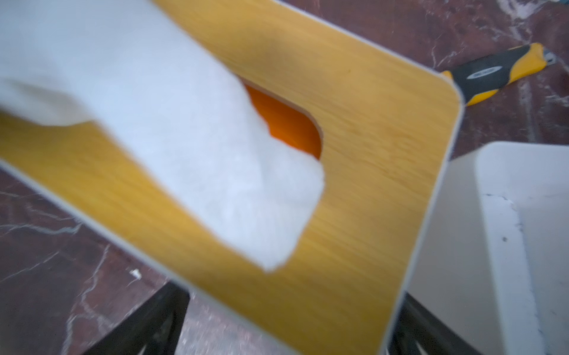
- Side offset from my fingertips to the tissue, in mm?
- 47 mm to the left.
- How far up or down in the gripper frame must the TCP shift to be aligned with the tissue, in mm?
- 89 mm up.
